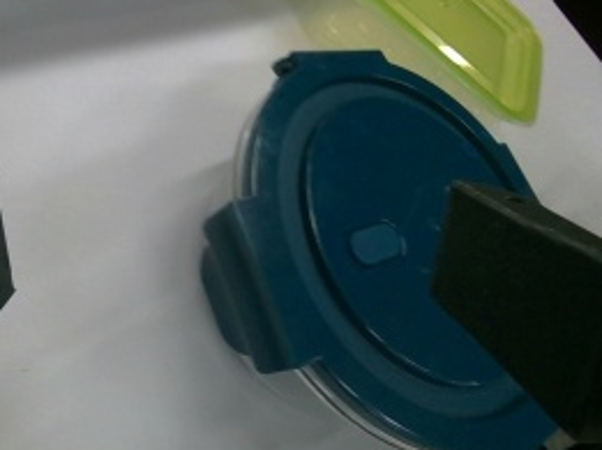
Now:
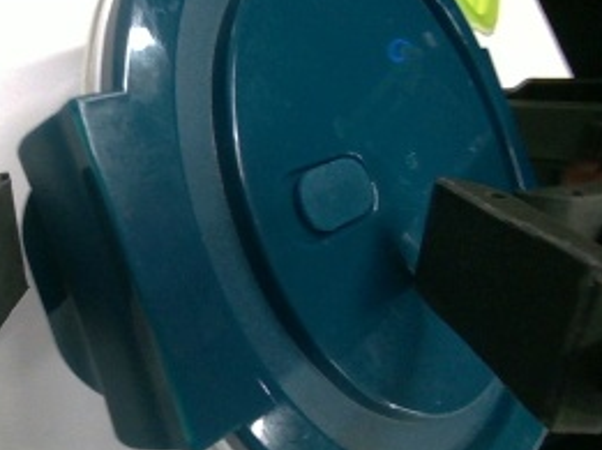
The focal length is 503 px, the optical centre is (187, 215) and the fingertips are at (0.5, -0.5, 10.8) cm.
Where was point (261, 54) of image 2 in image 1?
[327, 168]
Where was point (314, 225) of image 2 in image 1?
[361, 260]
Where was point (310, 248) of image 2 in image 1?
[360, 274]
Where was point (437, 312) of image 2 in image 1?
[454, 318]
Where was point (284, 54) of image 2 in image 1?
[340, 168]
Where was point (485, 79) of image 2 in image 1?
[505, 169]
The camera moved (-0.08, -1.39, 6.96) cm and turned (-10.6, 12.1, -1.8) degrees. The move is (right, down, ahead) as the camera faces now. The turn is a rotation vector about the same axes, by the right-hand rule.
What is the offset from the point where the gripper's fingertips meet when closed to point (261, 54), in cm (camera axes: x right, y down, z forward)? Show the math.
Match in image 1: (327, 168)
Lens distortion: small
With the camera's turn undone = (327, 168) rotated by (10.6, -12.1, 1.8) degrees = (223, 77)
Shift in x = 223 - 261 = -38 px
Pixels from centre = 223 - 187 = 36 px
Depth = (focal length × move right - pixels from centre × move ahead) / shift = (503 × (-0.08) - 36 × 6.96) / (-38) = (-40.24 - 250.56) / (-38) = -290.8 / (-38) = 7.7 cm
Right of the camera = (x - centre x) × depth / focal length = (261 - 187) × 7.7 / 503 = 1.1 cm
Down from the camera = (y - centre y) × depth / focal length = (54 - 215) × 7.7 / 503 = -2.5 cm
From the fingertips = (right, down, depth) - fingertips = (1.1, -2.5, 7.7) - (0.5, -0.5, 10.8) = (0.6, -2.0, -3.1) cm
Between the fingers? no
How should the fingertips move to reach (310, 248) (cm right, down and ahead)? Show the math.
Match in image 1: (360, 274)
Lens distortion: small
With the camera's turn undone = (360, 274) rotated by (10.6, -12.1, 1.8) degrees = (246, 183)
Shift in y = 183 - 248 = -65 px
Pixels from centre = 183 - 215 = -32 px
Depth = (focal length × move down - pixels from centre × move ahead) / shift = (503 × (-1.39) - (-32) × 6.96) / (-65) = (-699.17 - (-222.72)) / (-65) = -476.45 / (-65) = 7.3 cm
Right of the camera = (x - centre x) × depth / focal length = (310 - 187) × 7.3 / 503 = 1.8 cm
Down from the camera = (y - centre y) × depth / focal length = (248 - 215) × 7.3 / 503 = 0.5 cm
From the fingertips = (right, down, depth) - fingertips = (1.8, 0.5, 7.3) - (0.5, -0.5, 10.8) = (1.3, 1.0, -3.5) cm
Between the fingers? maybe
